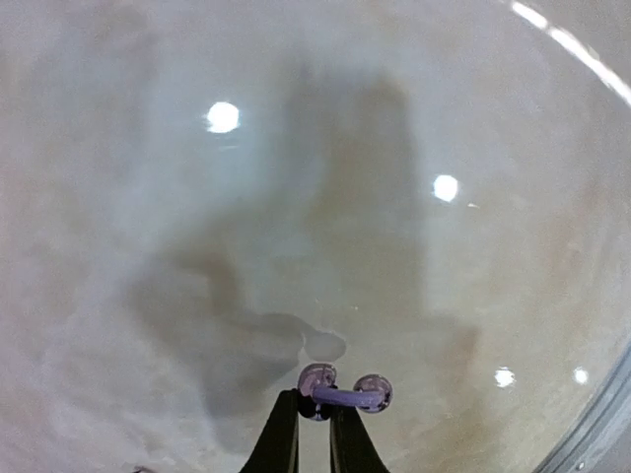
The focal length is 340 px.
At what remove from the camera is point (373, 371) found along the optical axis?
12.0 centimetres

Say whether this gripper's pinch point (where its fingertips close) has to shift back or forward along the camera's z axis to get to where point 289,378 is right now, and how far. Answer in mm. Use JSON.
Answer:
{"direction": "forward", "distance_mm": 24}

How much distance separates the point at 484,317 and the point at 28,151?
7.05 inches

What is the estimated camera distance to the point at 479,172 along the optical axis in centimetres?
10.0

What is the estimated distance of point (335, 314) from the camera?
0.110m

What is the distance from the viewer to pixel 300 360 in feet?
0.377

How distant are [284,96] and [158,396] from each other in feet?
0.400

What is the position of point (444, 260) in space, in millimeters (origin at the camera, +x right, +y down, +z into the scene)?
(45, 10, 108)

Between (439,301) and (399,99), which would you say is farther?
(439,301)

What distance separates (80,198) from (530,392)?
0.717 feet

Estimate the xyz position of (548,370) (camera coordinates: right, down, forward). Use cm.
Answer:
(12.2, 7.2, 13.5)

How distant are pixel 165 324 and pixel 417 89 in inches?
4.43

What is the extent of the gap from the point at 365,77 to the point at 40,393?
0.194 metres

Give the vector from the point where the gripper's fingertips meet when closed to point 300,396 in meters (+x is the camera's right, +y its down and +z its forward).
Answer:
(-0.004, -0.004, -0.001)

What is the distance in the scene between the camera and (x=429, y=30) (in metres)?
0.086

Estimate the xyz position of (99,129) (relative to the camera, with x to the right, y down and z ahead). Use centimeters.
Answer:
(-6.5, -3.1, 8.5)

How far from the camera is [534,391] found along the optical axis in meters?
0.138

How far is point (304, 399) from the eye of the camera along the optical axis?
0.088 meters

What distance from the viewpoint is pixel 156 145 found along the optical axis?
0.089m

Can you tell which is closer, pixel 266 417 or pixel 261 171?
pixel 261 171

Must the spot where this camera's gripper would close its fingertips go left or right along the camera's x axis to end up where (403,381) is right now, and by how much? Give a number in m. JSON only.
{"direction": "right", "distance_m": 0.036}

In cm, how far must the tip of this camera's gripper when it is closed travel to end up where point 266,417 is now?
4.3

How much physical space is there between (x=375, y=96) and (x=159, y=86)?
6.3 centimetres

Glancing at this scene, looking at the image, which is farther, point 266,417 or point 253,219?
point 266,417

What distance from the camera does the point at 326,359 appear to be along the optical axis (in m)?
0.116
